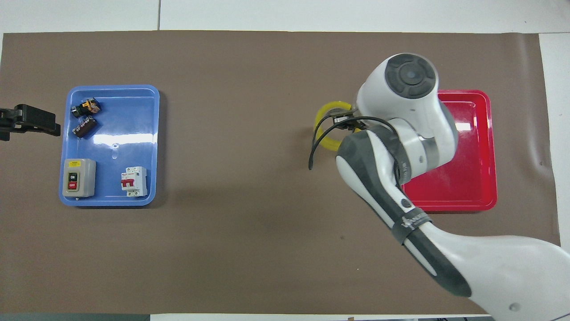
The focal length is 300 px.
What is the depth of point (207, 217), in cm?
84.3
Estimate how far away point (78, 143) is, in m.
0.85
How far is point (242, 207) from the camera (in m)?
0.84
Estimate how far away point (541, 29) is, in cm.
90.4
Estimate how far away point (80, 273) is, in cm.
81.4
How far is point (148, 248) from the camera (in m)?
0.82
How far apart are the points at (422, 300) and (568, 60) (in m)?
0.80
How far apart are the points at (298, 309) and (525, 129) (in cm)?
81.3
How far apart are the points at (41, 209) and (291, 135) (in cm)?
72.2
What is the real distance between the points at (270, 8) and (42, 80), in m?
0.70
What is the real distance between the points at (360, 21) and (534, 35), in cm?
50.7
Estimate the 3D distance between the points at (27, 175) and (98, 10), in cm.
52.1
